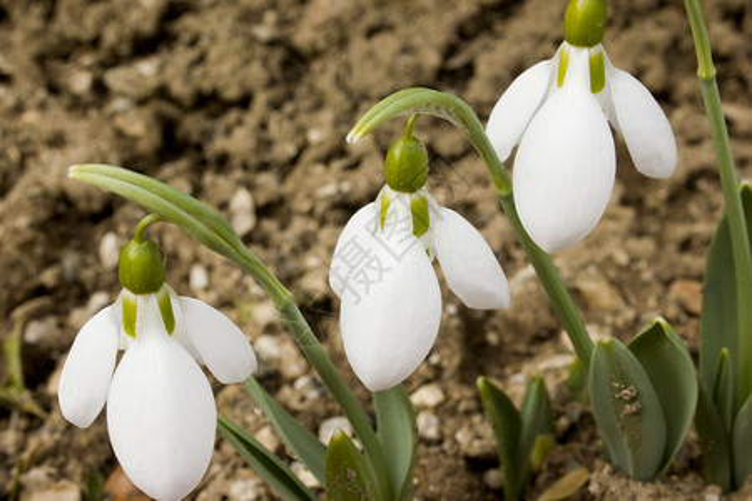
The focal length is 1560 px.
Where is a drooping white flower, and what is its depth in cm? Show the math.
Pixel: (575, 139)
Endpoints: (537, 242), (604, 7)
Size in pixels = sqrt((604 - 537)^2 + (242 - 7)^2) = 244 px
True size ≈ 2.7 cm
Distance from the camera = focal length * true size / size in pixels = 1560 * 2.7 / 244 = 17.3 cm
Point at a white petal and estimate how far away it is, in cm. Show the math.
Pixel: (565, 164)
Endpoints: (552, 251), (582, 52)
Size in pixels = sqrt((582 - 552)^2 + (251 - 52)^2) = 201 px
True size ≈ 2.2 cm
Distance from the camera = focal length * true size / size in pixels = 1560 * 2.2 / 201 = 17.1 cm
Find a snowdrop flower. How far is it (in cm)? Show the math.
Pixel: (406, 273)
Endpoints: (380, 389), (410, 126)
Size in pixels = sqrt((410 - 380)^2 + (389 - 126)^2) = 265 px
True size ≈ 3.0 cm
Distance from the camera = focal length * true size / size in pixels = 1560 * 3.0 / 265 = 17.7 cm
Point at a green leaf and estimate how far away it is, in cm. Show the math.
Pixel: (669, 381)
Endpoints: (655, 319), (667, 468)
Size in pixels = sqrt((667 - 655)^2 + (468 - 319)^2) = 149 px
True size ≈ 2.0 cm
Distance from the camera = focal length * true size / size in pixels = 1560 * 2.0 / 149 = 20.9 cm
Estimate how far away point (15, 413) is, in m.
0.265
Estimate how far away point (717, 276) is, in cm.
22.7
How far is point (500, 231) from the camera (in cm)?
29.2
